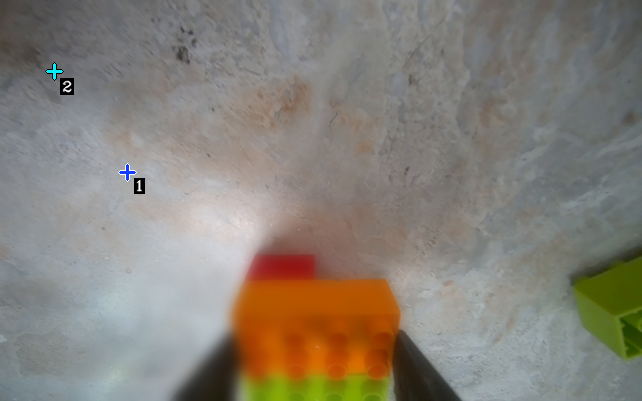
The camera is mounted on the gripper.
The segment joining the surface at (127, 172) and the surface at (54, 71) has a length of 4.0 cm.
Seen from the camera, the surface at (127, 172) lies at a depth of 10.0 cm.
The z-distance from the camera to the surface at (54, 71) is 8.6 cm.
